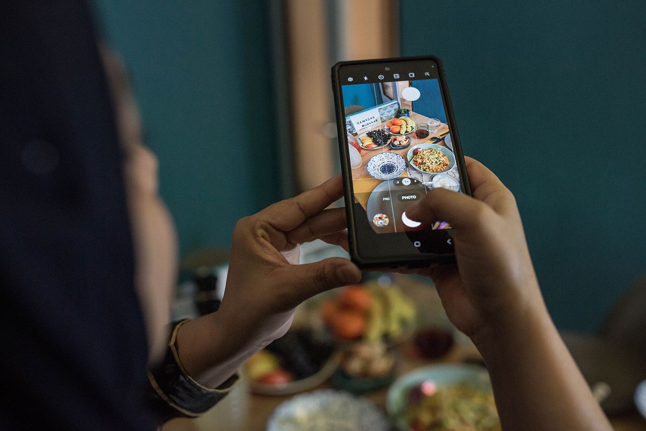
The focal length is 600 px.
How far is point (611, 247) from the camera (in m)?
1.245
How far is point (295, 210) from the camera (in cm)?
74.7
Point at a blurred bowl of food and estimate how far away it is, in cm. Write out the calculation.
Location: (370, 315)
Edge pixels: (319, 314), (416, 315)
Size in pixels = sqrt((416 - 319)^2 + (315 - 314)^2) = 97 px
Actual size ≈ 20.6 cm
Distance = focal length * actual size / size in pixels = 600 * 20.6 / 97 = 127.4 cm
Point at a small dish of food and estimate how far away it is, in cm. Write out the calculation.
Location: (365, 368)
Edge pixels: (331, 381), (397, 356)
Size in pixels = sqrt((397 - 331)^2 + (381 - 356)^2) = 71 px
Actual size ≈ 13.4 cm
Distance = focal length * actual size / size in pixels = 600 * 13.4 / 71 = 113.2 cm
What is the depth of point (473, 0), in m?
0.854
